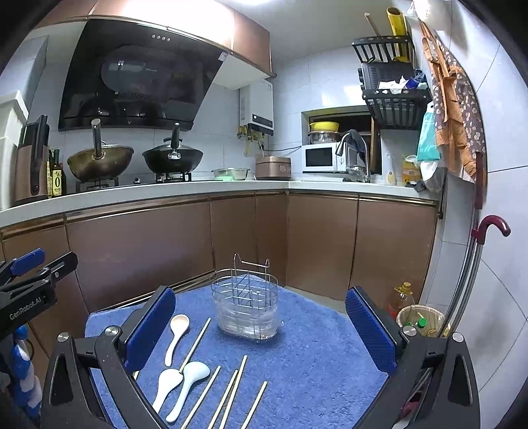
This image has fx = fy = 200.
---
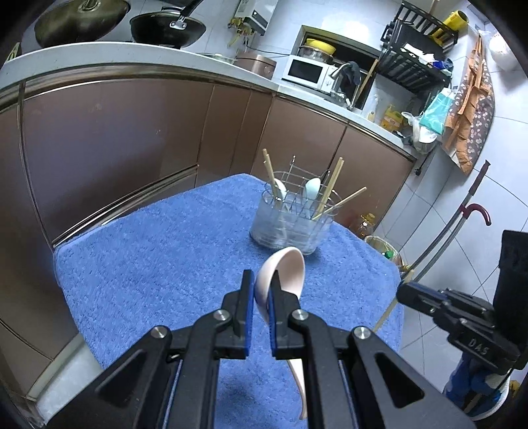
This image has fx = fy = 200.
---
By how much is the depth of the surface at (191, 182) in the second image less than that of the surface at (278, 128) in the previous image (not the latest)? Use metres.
1.086
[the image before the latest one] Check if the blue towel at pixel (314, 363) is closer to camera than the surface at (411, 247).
Yes.
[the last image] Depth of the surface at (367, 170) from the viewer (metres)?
1.025
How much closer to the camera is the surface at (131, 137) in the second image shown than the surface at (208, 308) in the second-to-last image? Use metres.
0.149
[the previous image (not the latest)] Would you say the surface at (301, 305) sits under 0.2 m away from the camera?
No.
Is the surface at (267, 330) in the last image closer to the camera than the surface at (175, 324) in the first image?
Yes.
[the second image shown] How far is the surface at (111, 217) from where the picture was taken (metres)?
0.408
